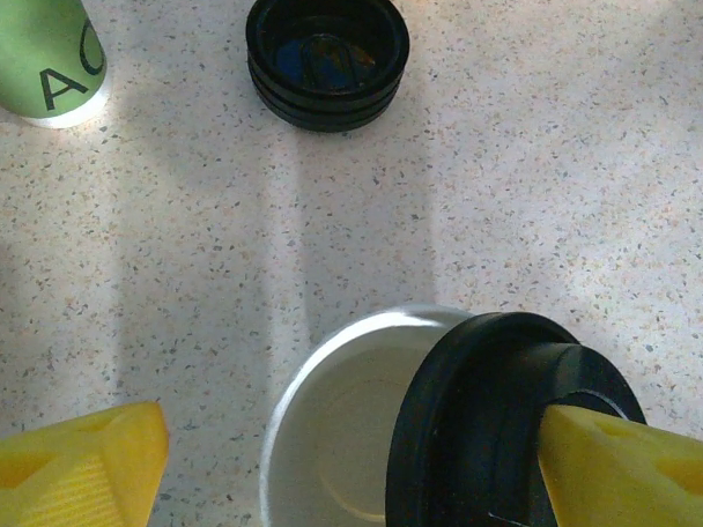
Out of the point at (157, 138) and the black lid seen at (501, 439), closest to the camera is the black lid seen at (501, 439).
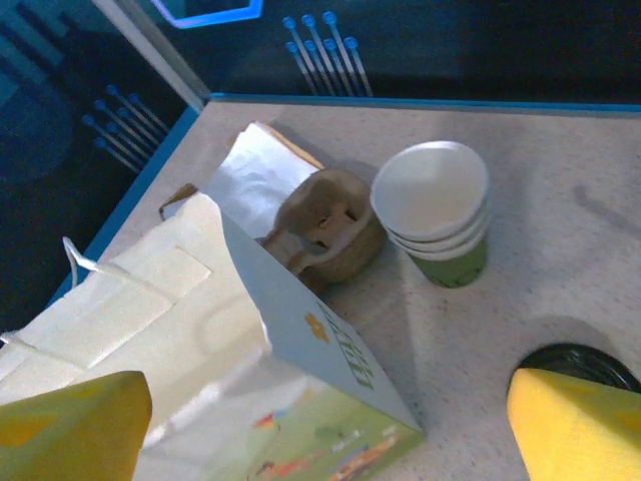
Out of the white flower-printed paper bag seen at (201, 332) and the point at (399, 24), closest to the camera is the white flower-printed paper bag seen at (201, 332).
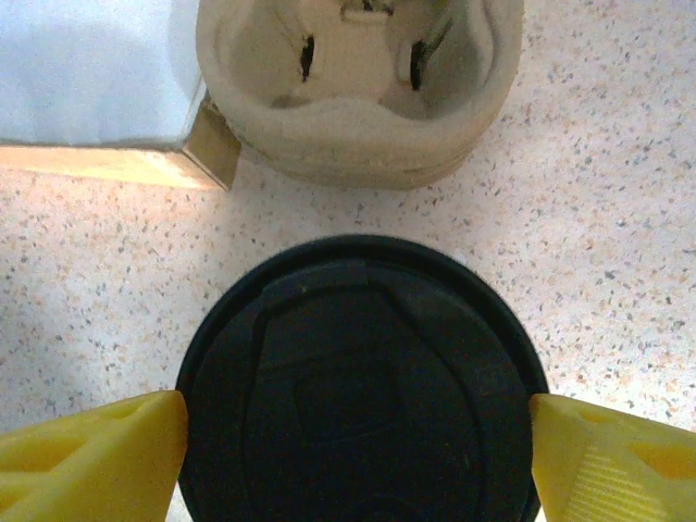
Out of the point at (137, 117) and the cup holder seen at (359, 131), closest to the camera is the cup holder seen at (359, 131).
